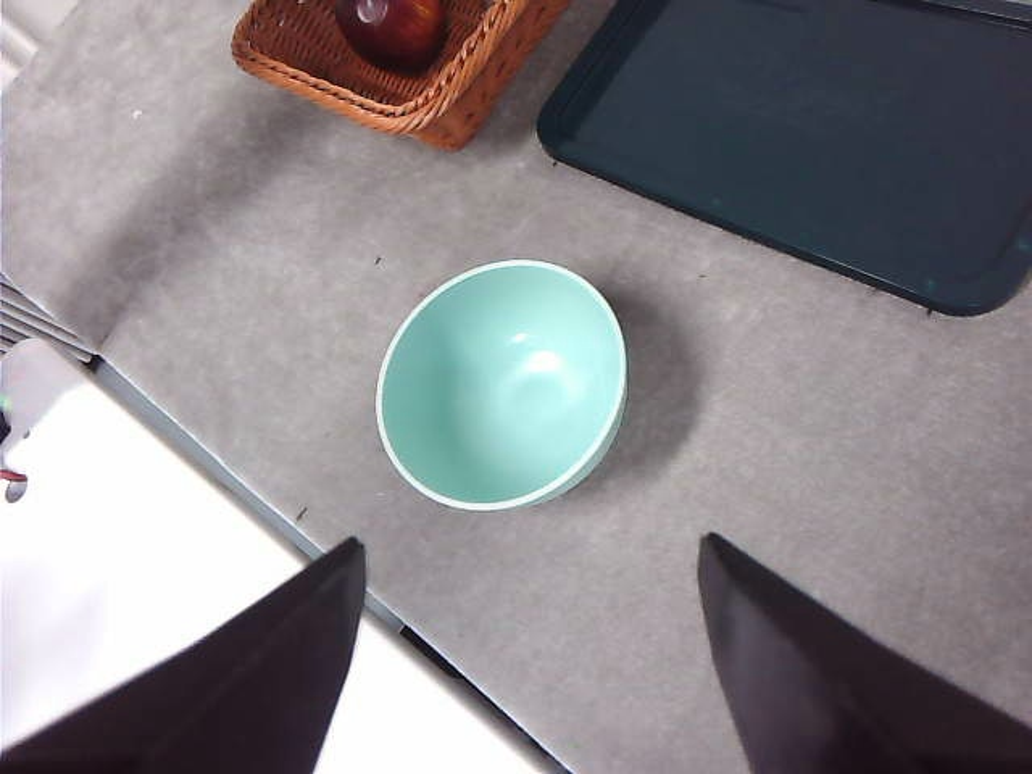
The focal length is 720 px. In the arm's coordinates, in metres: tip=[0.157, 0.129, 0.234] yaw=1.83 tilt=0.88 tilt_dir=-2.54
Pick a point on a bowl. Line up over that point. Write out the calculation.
Bowl: at (502, 382)
Where the gripper would land: (718, 663)
Error right in the image ≈ -0.095 m
Error up in the image ≈ 0.137 m
Image right, in the arm's axes = (cos(yaw), sin(yaw)) = (cos(1.83), sin(1.83)) = (-0.256, 0.967)
Image up, in the arm's axes = (-sin(yaw), cos(yaw)) = (-0.967, -0.256)
Move = error right * image right + error up * image up = -0.095 * (-0.256, 0.967) + 0.137 * (-0.967, -0.256) = (-0.108, -0.127) m
New position = tip + move = (0.157, 0.129) + (-0.108, -0.127) = (0.049, 0.002) m
Distance to move = sqrt((-0.108)^2 + (-0.127)^2) = 0.167 m
Lined up to begin with (within 0.02 m)? 0.167 >= 0.02, so no
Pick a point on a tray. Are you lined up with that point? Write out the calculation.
Tray: at (789, 129)
Where the gripper would land: (718, 663)
Error right in the image ≈ 0.063 m
Error up in the image ≈ 0.256 m
Image right, in the arm's axes = (cos(yaw), sin(yaw)) = (cos(1.83), sin(1.83)) = (-0.256, 0.967)
Image up, in the arm's axes = (-sin(yaw), cos(yaw)) = (-0.967, -0.256)
Move = error right * image right + error up * image up = 0.063 * (-0.256, 0.967) + 0.256 * (-0.967, -0.256) = (-0.264, -0.005) m
New position = tip + move = (0.157, 0.129) + (-0.264, -0.005) = (-0.107, 0.124) m
Distance to move = sqrt((-0.264)^2 + (-0.005)^2) = 0.264 m
Lined up (within 0.02 m)? 0.264 >= 0.02, so no
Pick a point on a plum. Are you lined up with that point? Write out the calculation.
Plum: at (394, 28)
Where the gripper would land: (718, 663)
Error right in the image ≈ -0.146 m
Error up in the image ≈ 0.355 m
Image right, in the arm's axes = (cos(yaw), sin(yaw)) = (cos(1.83), sin(1.83)) = (-0.256, 0.967)
Image up, in the arm's axes = (-sin(yaw), cos(yaw)) = (-0.967, -0.256)
Move = error right * image right + error up * image up = -0.146 * (-0.256, 0.967) + 0.355 * (-0.967, -0.256) = (-0.306, -0.232) m
New position = tip + move = (0.157, 0.129) + (-0.306, -0.232) = (-0.149, -0.103) m
Distance to move = sqrt((-0.306)^2 + (-0.232)^2) = 0.384 m
Lined up (within 0.02 m)? 0.384 >= 0.02, so no
